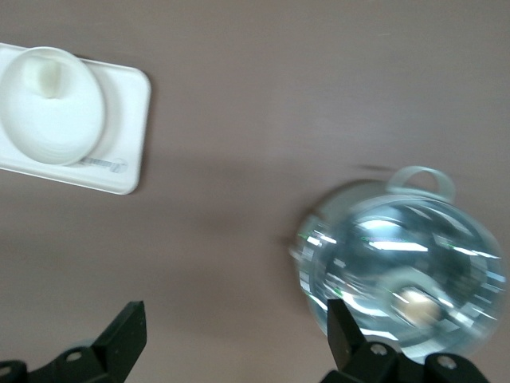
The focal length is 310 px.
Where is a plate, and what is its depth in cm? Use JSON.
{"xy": [52, 101], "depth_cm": 54.5}
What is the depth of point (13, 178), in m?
0.582
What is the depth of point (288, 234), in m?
0.544
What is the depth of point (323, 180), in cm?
52.2
